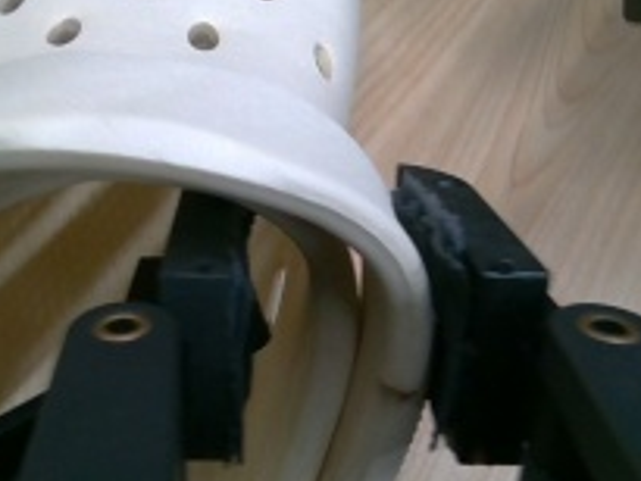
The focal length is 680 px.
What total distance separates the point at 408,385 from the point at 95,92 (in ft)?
0.179

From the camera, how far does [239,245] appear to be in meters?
0.082

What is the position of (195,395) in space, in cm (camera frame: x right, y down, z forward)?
(-1.4, 1.7, 7.6)

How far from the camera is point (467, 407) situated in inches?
3.31

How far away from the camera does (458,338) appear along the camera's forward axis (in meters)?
0.082

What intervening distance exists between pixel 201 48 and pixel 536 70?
0.170m

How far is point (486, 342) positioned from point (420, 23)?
0.598ft

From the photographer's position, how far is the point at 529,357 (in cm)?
8.2

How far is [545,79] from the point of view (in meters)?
0.252

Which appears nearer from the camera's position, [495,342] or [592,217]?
[495,342]

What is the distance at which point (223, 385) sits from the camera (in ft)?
0.251

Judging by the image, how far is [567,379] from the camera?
0.233 ft

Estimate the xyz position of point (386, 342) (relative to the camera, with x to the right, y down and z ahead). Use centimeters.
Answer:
(0.8, 1.3, 9.1)

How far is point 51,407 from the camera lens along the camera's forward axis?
60 millimetres

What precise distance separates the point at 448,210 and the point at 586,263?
0.153m

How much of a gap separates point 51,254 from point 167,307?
0.332 ft

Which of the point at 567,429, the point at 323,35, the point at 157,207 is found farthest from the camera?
the point at 157,207

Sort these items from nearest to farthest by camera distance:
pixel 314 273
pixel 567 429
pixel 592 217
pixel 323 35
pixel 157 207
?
pixel 567 429 → pixel 314 273 → pixel 323 35 → pixel 157 207 → pixel 592 217

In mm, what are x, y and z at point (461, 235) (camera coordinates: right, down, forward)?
(17, -1, 88)

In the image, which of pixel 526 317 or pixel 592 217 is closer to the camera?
pixel 526 317

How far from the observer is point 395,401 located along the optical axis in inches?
3.71

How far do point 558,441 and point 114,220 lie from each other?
0.420ft

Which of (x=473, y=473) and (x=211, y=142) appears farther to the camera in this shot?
(x=473, y=473)
